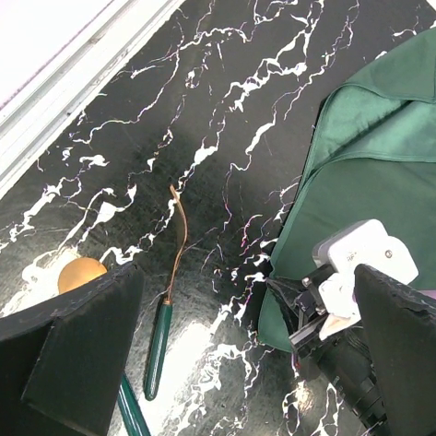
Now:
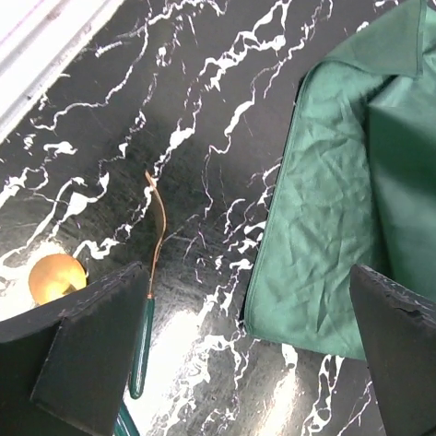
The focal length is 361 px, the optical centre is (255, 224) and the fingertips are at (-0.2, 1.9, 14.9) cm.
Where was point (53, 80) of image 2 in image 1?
[92, 99]
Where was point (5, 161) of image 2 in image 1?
[44, 171]
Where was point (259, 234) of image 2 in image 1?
[274, 248]
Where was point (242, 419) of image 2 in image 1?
[250, 429]
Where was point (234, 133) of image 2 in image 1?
[254, 152]
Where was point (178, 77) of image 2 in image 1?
[205, 99]
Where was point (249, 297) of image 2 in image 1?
[263, 308]
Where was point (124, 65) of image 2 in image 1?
[156, 87]
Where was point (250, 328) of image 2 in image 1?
[261, 339]
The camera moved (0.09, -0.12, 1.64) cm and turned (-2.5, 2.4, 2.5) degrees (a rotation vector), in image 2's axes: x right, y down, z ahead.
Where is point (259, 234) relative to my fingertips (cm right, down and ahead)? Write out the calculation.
Same point in image 1: (274, 248)
Lens distortion: small
Without the rotation = (274, 248) rotated by (2.5, -2.4, -2.5) degrees = (260, 232)
Shift in y = 232 - 234 = -2 px, too small to triangulate
Depth by eye: about 36.4 cm
Right of the camera = (x - centre x) * depth / focal length = (259 - 255) * 36.4 / 361 = 0.4 cm
Down from the camera = (y - centre y) * depth / focal length = (234 - 224) * 36.4 / 361 = 1.0 cm
Offset = (right, down, depth) - fingertips = (0.4, 1.0, 36.4) - (-0.2, 1.9, 14.9) = (0.6, -0.9, 21.5) cm
Is that point where the fingertips would close? no
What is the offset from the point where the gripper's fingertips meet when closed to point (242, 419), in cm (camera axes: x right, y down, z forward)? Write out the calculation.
Same point in image 1: (250, 429)
Lens distortion: small
Without the rotation = (250, 429) rotated by (2.5, -2.4, -2.5) degrees = (244, 409)
Shift in y = 409 - 419 = -10 px
Pixels from centre = 409 - 224 = 185 px
Depth = (focal length * move down - pixels from centre * move ahead) / shift = (361 * (-0.12) - 185 * 1.64) / (-10) = (-43.32 - 303.4) / (-10) = -346.72 / (-10) = 34.7 cm
Right of the camera: about -1.2 cm
Down from the camera: about 19.0 cm
Offset = (right, down, depth) - fingertips = (-1.2, 19.0, 34.7) - (-0.2, 1.9, 14.9) = (-1.0, 17.1, 19.8) cm
Is that point where the fingertips would close? no
